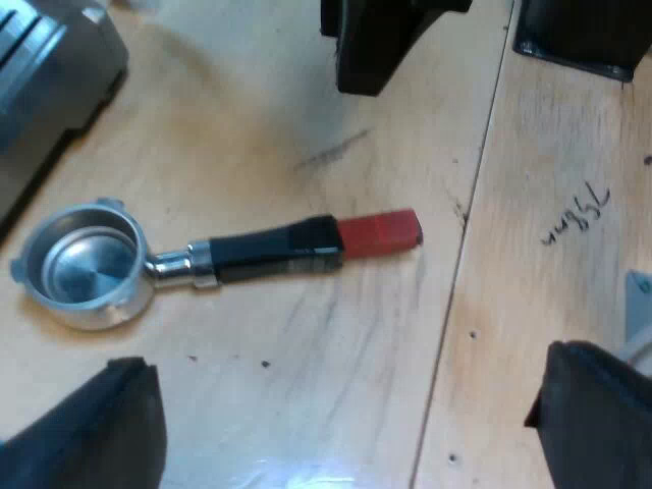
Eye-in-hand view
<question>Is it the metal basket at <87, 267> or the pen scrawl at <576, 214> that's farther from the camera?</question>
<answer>pen scrawl</answer>
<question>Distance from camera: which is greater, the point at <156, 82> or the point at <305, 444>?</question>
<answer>point at <156, 82></answer>
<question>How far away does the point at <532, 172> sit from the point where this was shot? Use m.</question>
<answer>0.411</answer>
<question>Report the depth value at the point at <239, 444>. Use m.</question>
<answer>0.296</answer>
